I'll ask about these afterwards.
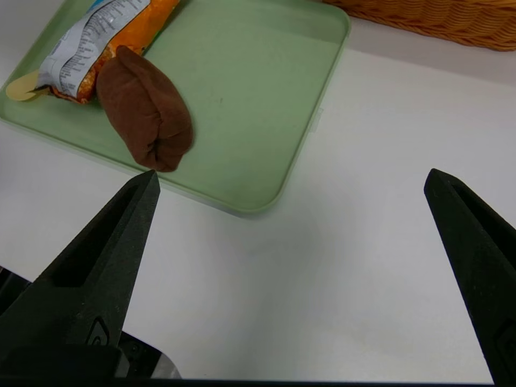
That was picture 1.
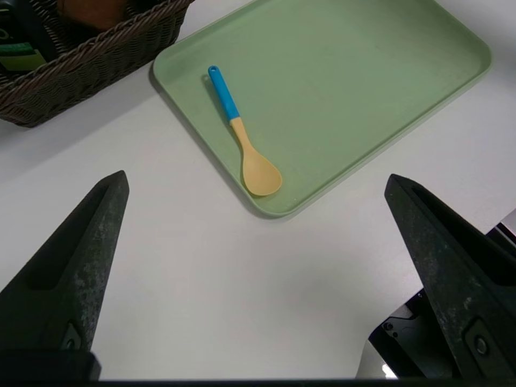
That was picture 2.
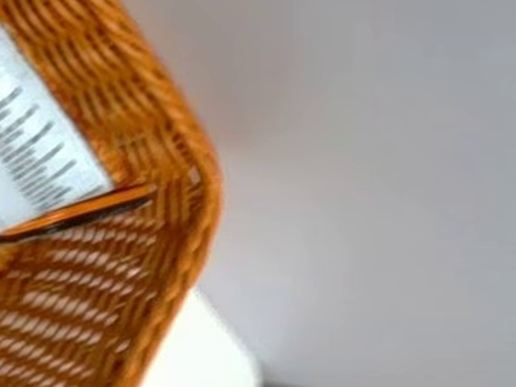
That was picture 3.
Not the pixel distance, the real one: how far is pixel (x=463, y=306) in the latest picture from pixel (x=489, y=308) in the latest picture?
Roughly 0.013 meters in a straight line.

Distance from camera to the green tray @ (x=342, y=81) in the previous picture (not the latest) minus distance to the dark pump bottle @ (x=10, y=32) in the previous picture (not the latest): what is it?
It's 0.106 meters farther away.

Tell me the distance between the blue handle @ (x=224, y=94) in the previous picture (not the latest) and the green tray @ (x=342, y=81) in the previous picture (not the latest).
Estimated: 0.155 meters.

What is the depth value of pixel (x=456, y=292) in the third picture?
Pixel (x=456, y=292) in the third picture sits about 0.401 meters away.

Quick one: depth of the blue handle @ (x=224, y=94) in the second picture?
It's roughly 0.413 meters from the lens.

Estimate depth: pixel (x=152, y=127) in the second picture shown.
Depth: 0.416 meters.

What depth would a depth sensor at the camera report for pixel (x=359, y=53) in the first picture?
Approximately 0.388 meters.

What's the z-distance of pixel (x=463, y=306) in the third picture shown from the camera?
I'd estimate 0.408 meters.

